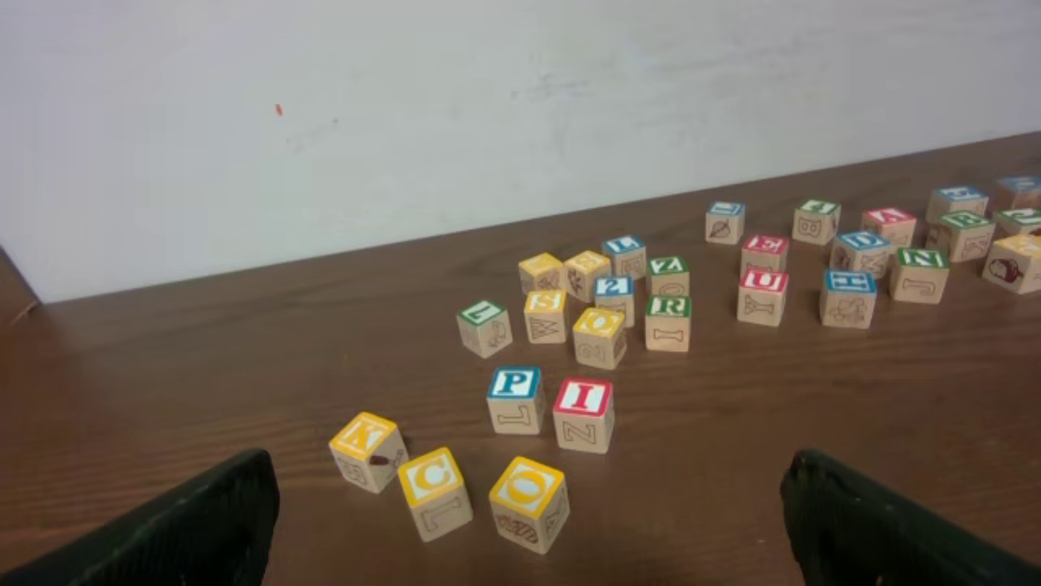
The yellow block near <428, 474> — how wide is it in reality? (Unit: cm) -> Approximately 2.9 cm.
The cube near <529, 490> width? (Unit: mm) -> 40 mm or so.
